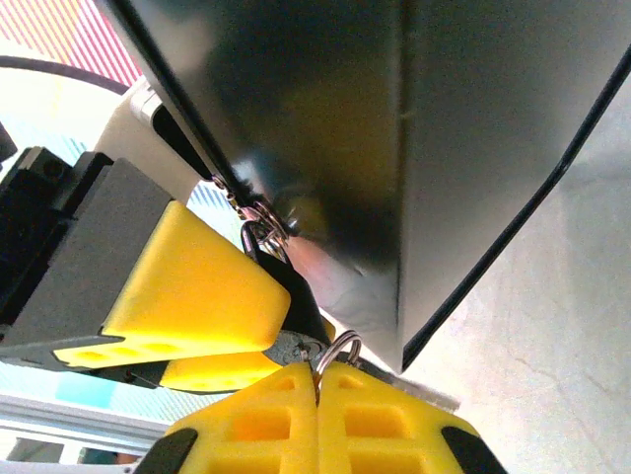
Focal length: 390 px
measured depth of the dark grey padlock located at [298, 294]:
10.6 centimetres.
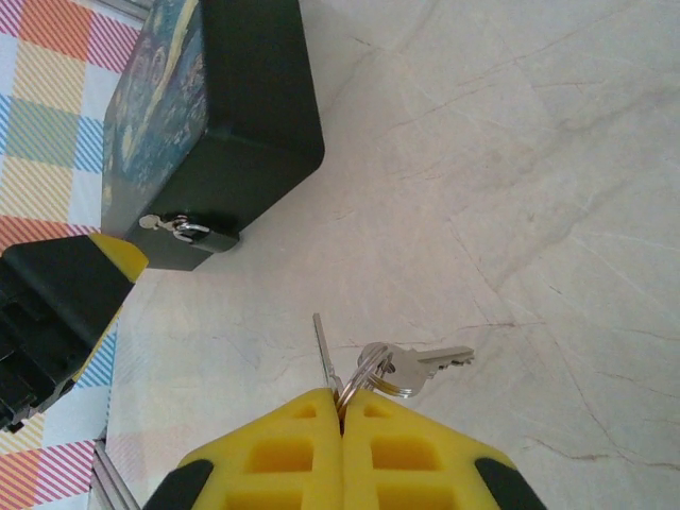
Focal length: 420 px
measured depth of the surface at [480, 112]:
19.7 centimetres.
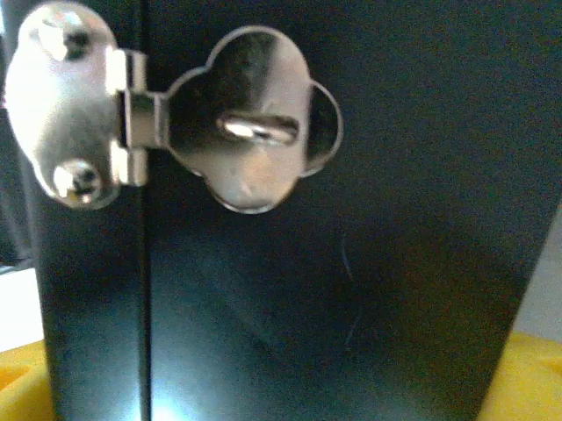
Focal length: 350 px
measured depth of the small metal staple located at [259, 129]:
5.6 centimetres.
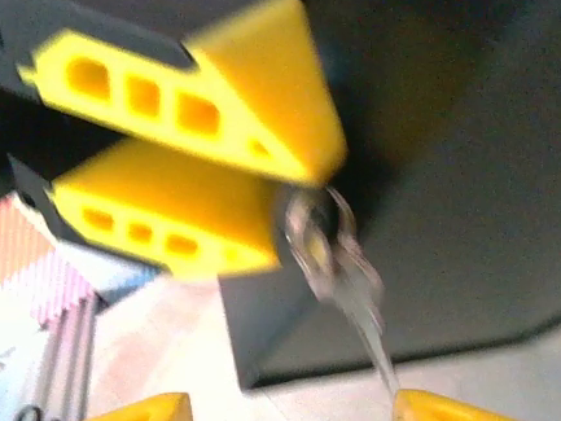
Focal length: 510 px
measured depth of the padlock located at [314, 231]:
11.8 centimetres.
